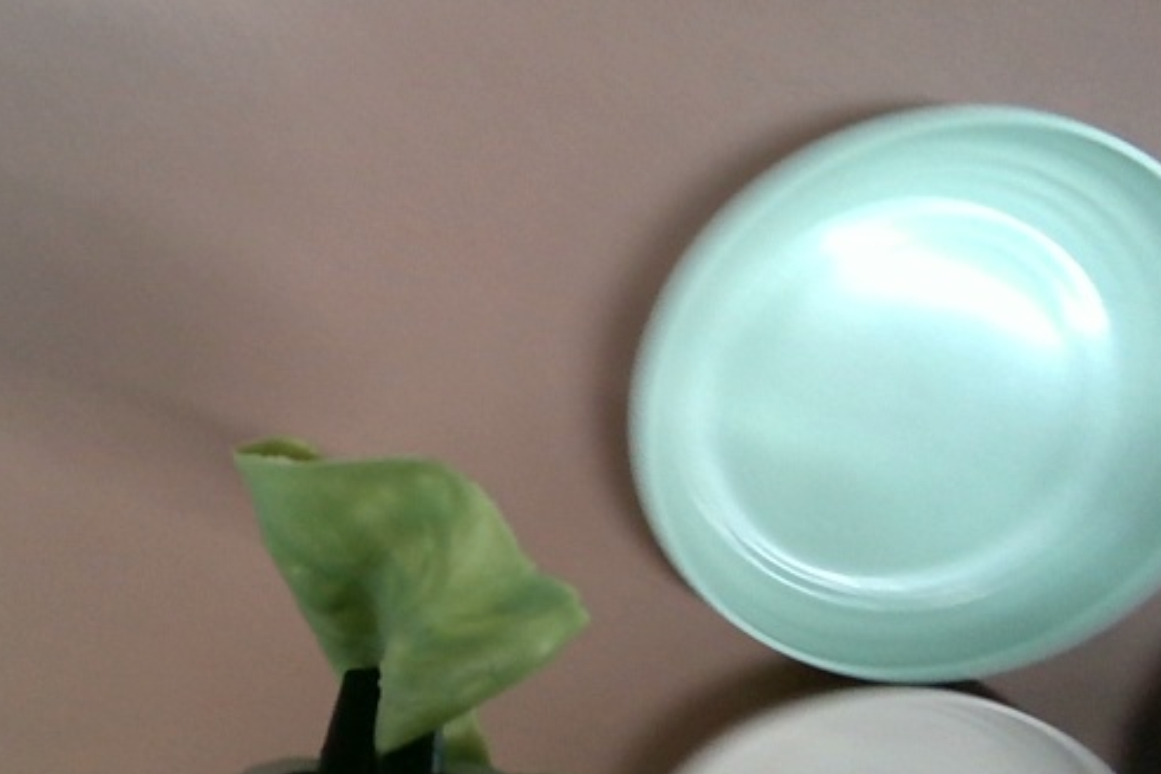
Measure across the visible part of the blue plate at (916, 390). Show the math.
Actual span ≈ 19.8 cm
Edge pixels: (913, 112), (913, 680)
Apparent span = 680 − 112 = 568 px
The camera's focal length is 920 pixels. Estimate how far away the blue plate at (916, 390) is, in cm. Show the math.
Depth = focal length × actual span ÷ apparent span = 920 × 19.8 ÷ 568 = 32.1 cm
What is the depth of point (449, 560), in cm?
12.8
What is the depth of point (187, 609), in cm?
36.7
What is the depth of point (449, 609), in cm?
12.7
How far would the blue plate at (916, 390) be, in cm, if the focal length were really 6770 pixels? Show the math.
Depth = focal length × actual span ÷ apparent span = 6770 × 19.8 ÷ 568 = 236.0 cm
